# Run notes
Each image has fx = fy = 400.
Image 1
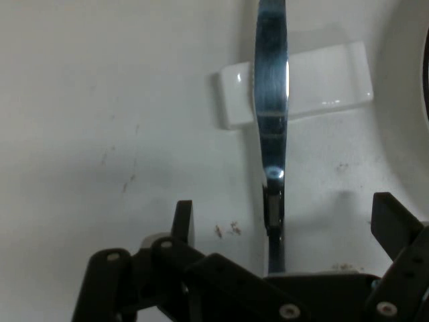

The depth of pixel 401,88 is 0.21 m.
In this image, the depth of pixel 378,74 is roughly 0.21 m.
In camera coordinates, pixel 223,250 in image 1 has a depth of 0.21 m.
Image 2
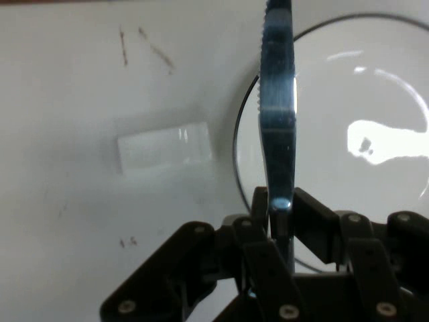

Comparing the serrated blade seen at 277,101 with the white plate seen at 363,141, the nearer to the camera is the serrated blade.
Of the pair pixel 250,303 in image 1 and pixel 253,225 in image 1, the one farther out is pixel 253,225 in image 1.
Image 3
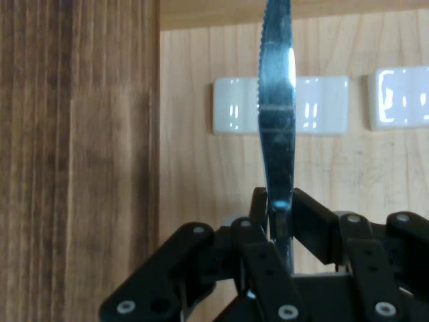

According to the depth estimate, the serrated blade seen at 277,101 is 0.15 m from the camera.
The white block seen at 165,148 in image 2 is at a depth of 0.30 m.
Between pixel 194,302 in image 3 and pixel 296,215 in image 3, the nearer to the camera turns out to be pixel 194,302 in image 3.
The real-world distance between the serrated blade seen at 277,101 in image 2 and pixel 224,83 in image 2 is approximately 0.18 m.
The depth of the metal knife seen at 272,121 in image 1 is 0.19 m.
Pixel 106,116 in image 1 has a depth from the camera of 0.22 m.
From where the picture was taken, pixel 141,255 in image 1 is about 0.14 m away.
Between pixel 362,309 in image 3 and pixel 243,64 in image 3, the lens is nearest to pixel 362,309 in image 3.
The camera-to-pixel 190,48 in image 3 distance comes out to 0.34 m.
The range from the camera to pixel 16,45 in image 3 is 0.25 m.
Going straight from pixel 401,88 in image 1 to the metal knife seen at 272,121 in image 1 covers 0.07 m.
